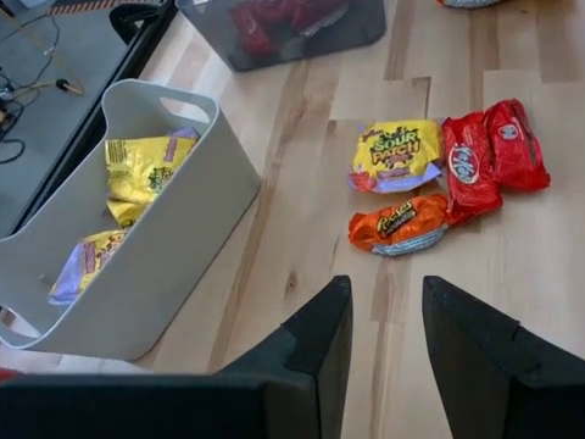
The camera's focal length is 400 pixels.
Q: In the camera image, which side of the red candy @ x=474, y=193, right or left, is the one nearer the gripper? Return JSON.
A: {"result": "left"}
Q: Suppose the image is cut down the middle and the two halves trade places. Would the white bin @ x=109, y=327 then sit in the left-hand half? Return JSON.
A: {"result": "no"}
